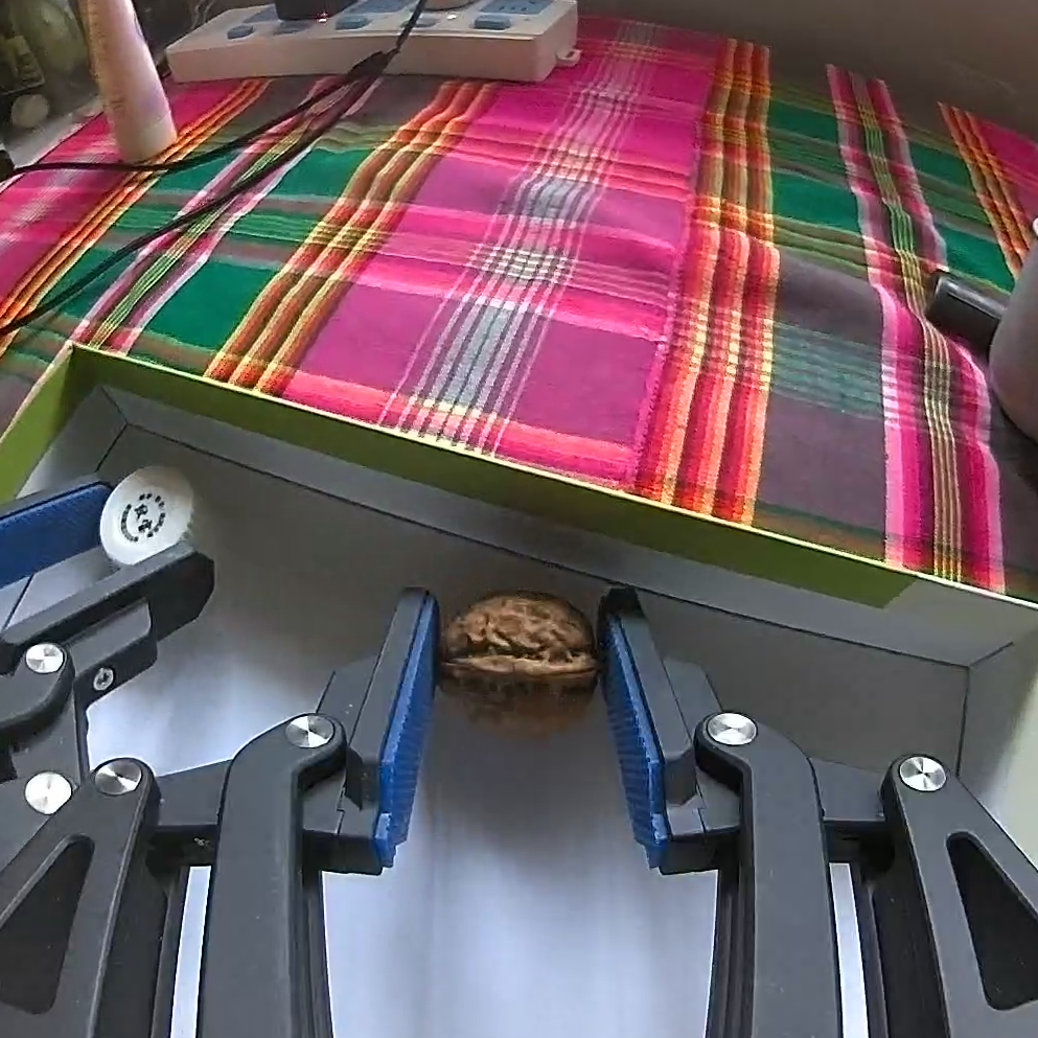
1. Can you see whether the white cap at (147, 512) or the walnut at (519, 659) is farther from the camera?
white cap
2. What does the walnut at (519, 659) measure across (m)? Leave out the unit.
0.028
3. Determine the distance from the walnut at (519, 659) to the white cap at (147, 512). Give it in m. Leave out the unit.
0.090
